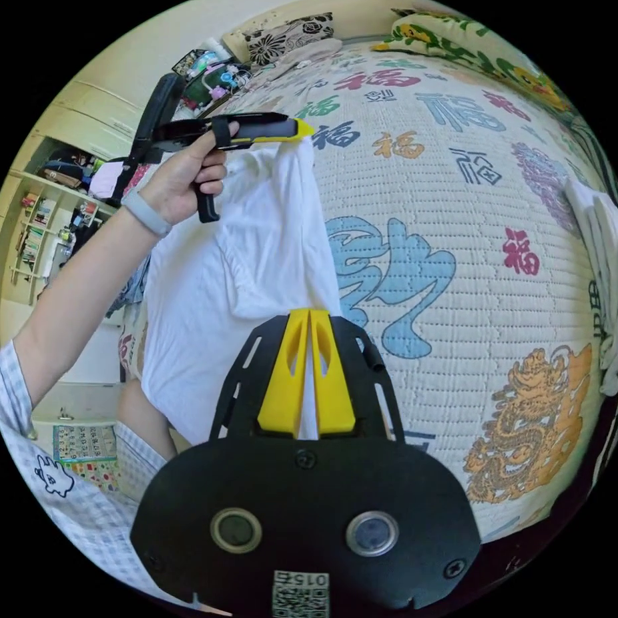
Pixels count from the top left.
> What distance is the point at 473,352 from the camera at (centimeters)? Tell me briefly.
Measured from the camera, the point at 473,352 is 10.3cm away.
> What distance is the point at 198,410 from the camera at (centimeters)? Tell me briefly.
Measured from the camera, the point at 198,410 is 21.5cm away.
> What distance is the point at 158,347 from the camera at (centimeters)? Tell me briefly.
Measured from the camera, the point at 158,347 is 29.1cm away.
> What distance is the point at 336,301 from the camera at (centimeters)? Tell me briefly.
Measured from the camera, the point at 336,301 is 15.4cm away.
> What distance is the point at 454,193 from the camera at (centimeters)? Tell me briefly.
Measured from the camera, the point at 454,193 is 12.2cm away.
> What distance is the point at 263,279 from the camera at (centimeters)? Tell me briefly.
Measured from the camera, the point at 263,279 is 19.5cm away.
